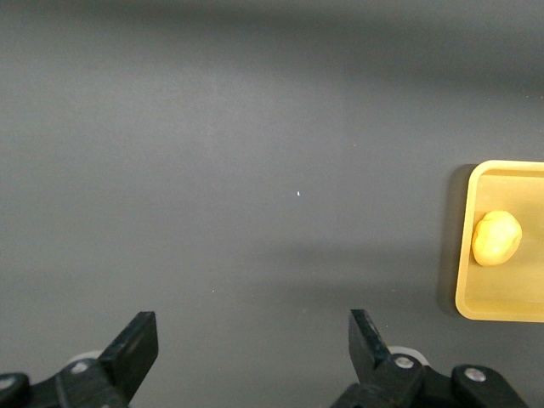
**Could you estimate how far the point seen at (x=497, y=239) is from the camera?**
50.5cm

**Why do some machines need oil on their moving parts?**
Oil reduces friction, so the parts wear down more slowly and run cooler.

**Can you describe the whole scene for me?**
A plain grey surface fills most of the view, and a yellow tray with a lumpy yellow object in it sits at the right edge. Two dark gripper fingers reach in from the bottom. The rest of the surface is nearly empty.

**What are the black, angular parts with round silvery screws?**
The gripper's fingers

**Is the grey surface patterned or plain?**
It is mostly plain, with soft shadows and a few tiny pale specks.

